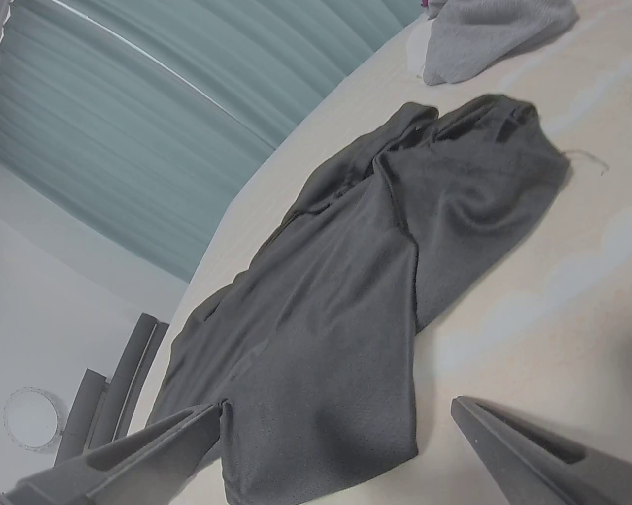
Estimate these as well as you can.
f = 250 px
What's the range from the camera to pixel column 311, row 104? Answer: About 134.8 cm.
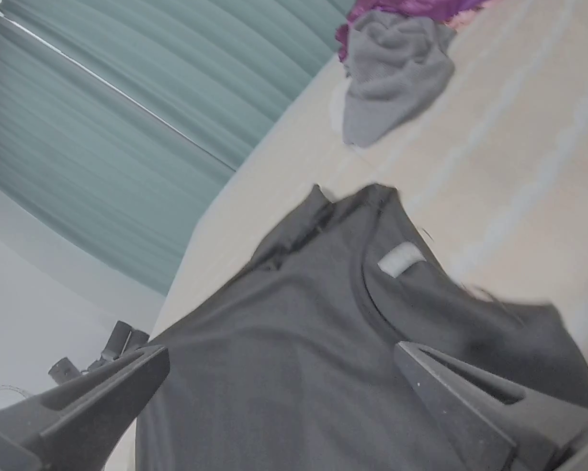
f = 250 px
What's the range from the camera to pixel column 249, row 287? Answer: About 36.4 cm.
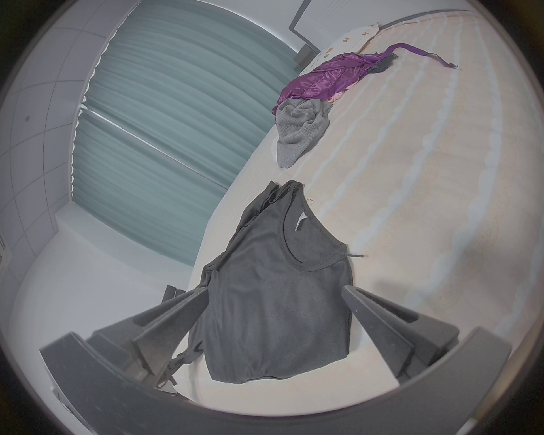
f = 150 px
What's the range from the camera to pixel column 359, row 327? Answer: About 9.9 cm.
